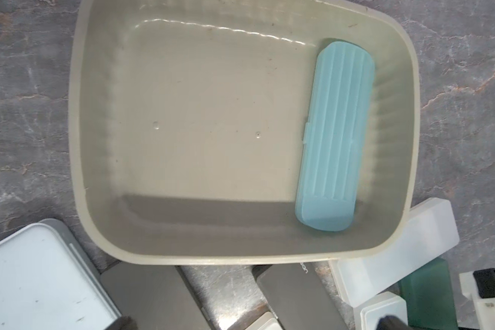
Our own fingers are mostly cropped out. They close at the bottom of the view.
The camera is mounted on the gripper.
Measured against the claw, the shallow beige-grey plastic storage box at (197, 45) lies left.
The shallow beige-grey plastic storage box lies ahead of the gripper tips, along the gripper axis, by 268mm.
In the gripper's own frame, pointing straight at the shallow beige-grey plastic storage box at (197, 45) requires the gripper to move up.
